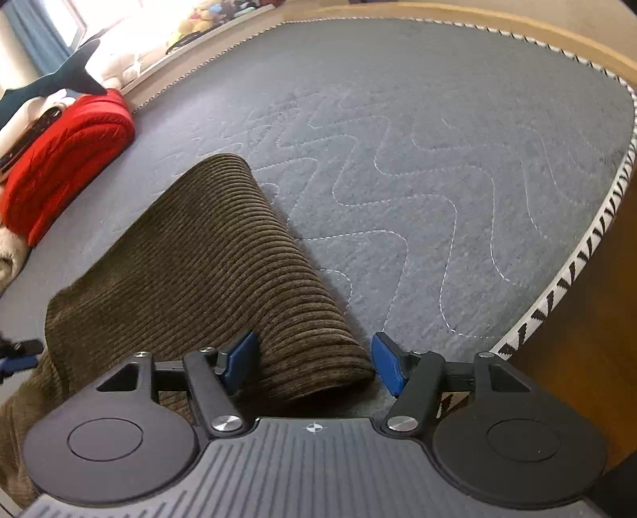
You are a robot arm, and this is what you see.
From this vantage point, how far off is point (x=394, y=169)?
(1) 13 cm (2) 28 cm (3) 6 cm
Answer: 2
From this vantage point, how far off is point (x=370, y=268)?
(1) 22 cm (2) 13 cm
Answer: 1
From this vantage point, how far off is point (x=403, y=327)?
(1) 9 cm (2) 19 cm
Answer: 2
